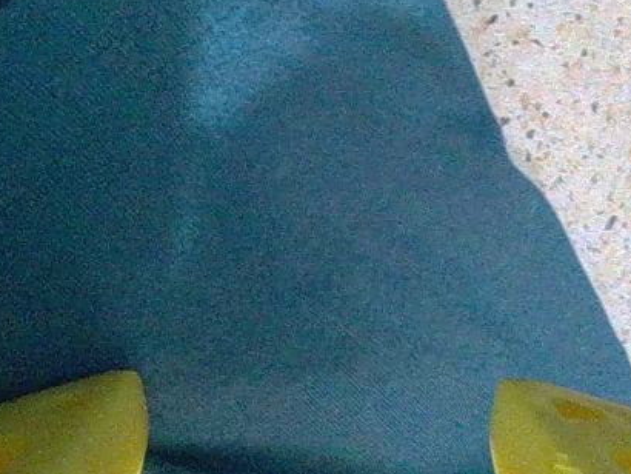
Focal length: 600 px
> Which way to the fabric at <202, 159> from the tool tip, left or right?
Left.
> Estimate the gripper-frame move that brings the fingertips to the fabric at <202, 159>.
Left 1.9 cm / up 3.3 cm / forward 2.1 cm.
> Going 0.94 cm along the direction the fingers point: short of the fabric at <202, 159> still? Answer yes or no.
yes
